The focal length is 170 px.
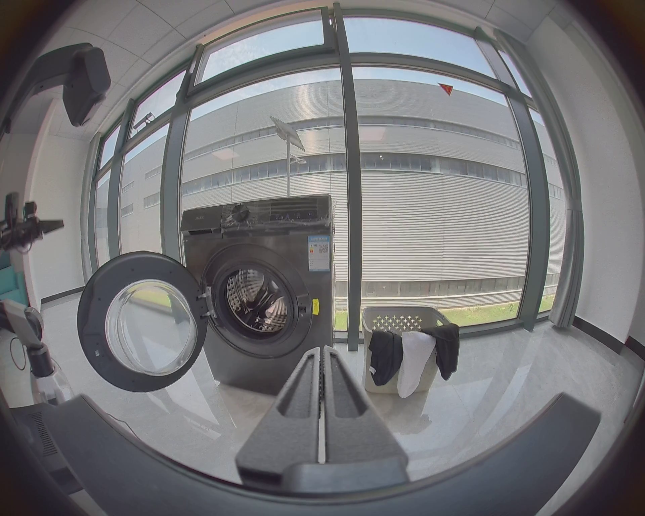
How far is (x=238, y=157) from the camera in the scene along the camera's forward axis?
1095mm

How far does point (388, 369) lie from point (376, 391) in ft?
0.67

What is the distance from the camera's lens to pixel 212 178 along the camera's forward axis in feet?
3.76

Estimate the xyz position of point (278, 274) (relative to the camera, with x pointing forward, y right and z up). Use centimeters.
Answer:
(56.1, -14.3, -5.5)

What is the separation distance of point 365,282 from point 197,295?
0.88 meters

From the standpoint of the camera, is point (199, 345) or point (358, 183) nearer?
point (199, 345)

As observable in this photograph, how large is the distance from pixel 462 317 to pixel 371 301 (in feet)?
2.32

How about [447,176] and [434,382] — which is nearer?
[434,382]

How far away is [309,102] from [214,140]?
0.81 m

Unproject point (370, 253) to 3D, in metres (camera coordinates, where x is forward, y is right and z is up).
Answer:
(1.029, 0.287, 0.028)

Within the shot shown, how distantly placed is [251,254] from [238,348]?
396 millimetres

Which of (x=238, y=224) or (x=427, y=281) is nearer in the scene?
(x=238, y=224)

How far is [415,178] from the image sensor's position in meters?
0.93

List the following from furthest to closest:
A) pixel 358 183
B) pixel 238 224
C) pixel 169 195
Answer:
pixel 169 195 → pixel 358 183 → pixel 238 224

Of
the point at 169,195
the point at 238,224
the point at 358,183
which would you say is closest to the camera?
the point at 238,224

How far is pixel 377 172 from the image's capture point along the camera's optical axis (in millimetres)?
956

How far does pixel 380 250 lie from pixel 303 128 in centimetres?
95.3

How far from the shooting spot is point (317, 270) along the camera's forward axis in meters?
0.54

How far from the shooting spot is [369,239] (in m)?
1.02

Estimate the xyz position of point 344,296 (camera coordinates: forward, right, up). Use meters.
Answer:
(1.060, 0.137, -0.235)

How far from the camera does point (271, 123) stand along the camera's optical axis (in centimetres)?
102.9

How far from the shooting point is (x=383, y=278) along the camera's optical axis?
103.8 centimetres

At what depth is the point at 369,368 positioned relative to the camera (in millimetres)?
652
